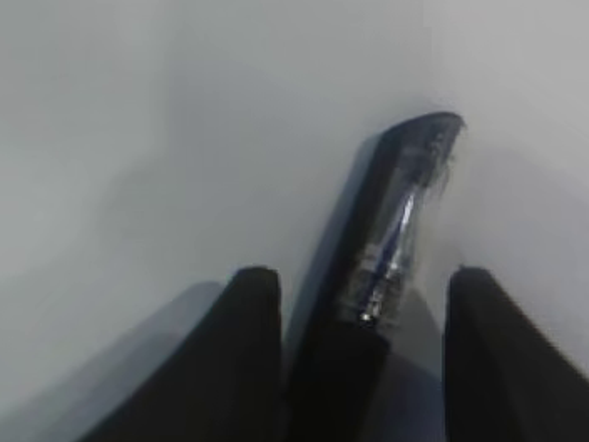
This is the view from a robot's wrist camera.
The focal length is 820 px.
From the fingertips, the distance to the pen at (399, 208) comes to 1.9 cm.
